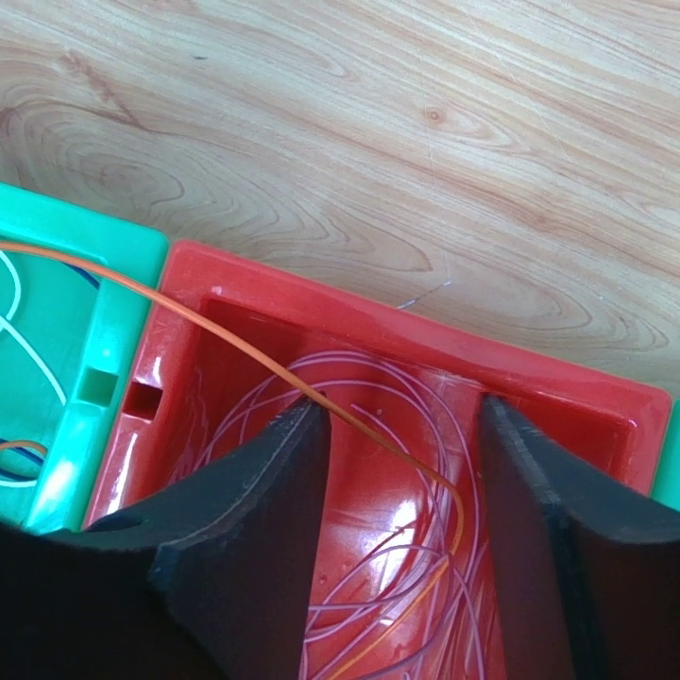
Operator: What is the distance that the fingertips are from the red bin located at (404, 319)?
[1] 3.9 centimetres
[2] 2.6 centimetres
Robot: 2
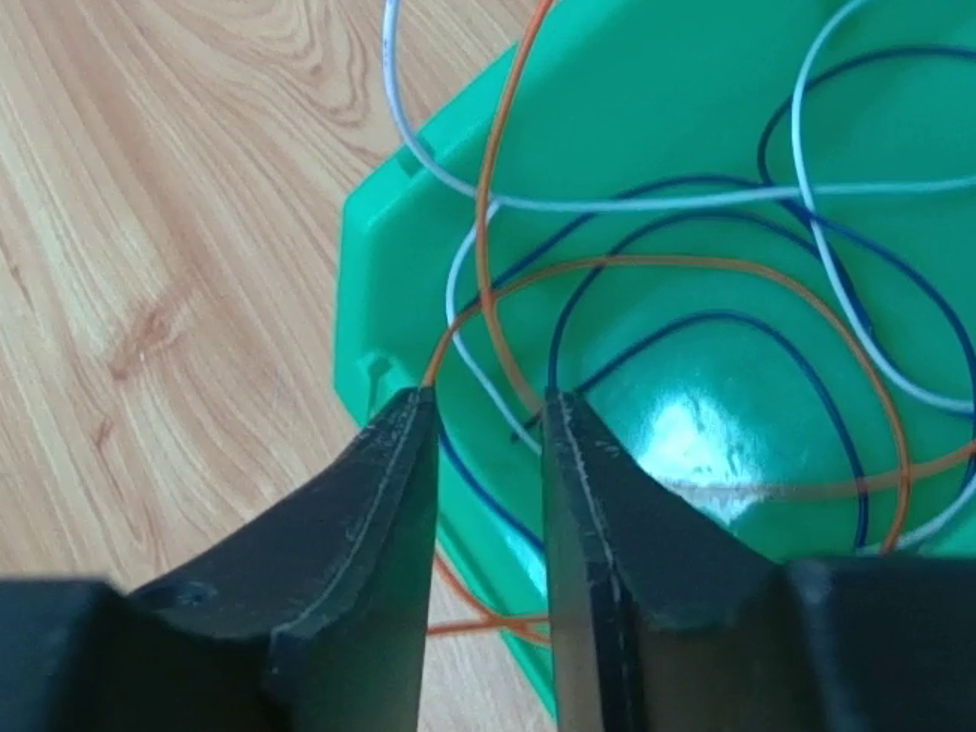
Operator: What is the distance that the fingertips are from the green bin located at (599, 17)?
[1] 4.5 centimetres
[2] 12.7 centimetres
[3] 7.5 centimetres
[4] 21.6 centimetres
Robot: 3
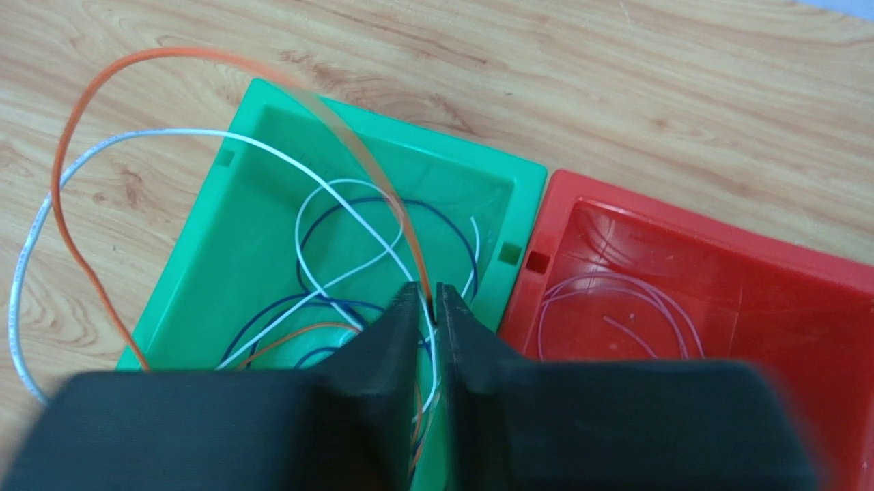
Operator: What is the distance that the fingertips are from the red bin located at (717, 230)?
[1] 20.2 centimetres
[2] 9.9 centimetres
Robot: 2
